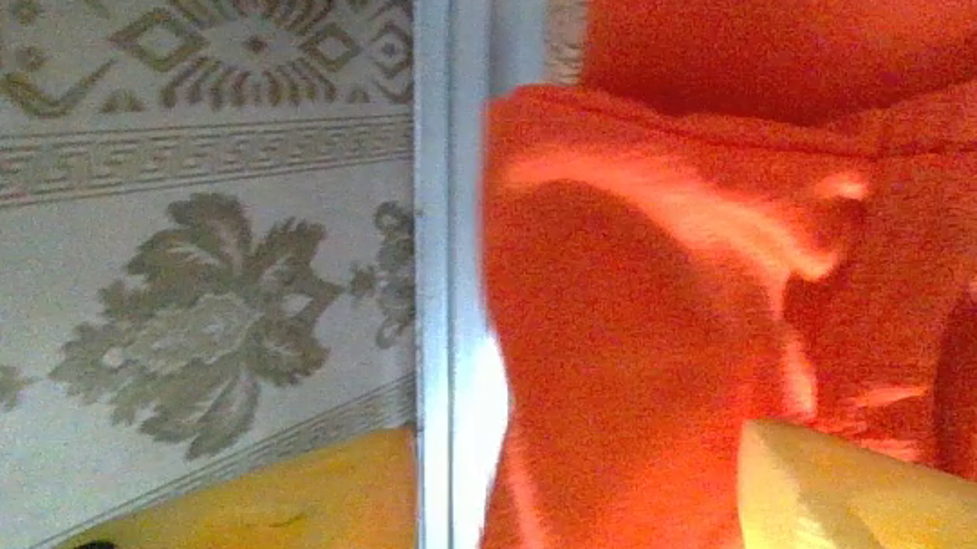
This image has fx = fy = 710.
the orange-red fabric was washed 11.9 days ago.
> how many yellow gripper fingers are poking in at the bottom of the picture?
there are two of them.
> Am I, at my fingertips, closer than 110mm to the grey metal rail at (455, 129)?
No
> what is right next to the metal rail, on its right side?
the orange-red fabric
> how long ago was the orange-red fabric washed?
it was washed 11.9 days ago.
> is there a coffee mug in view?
no, there isn't one
